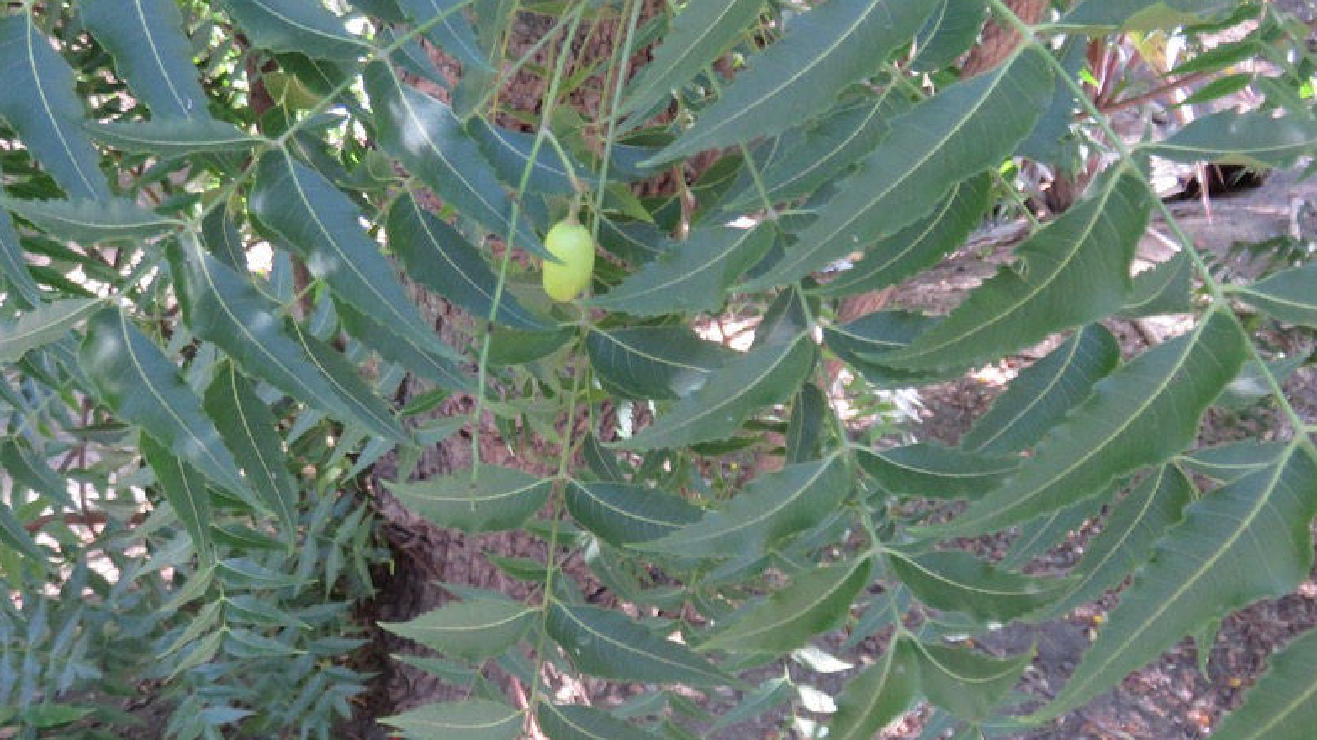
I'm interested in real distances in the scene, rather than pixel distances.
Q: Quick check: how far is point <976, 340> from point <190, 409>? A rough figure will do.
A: 0.17 m.
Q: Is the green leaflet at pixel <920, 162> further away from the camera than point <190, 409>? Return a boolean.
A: False
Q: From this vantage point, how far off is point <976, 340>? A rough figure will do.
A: 0.27 m.
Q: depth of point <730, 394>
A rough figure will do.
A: 0.31 m.
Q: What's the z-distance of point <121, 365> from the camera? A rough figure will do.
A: 0.32 m.
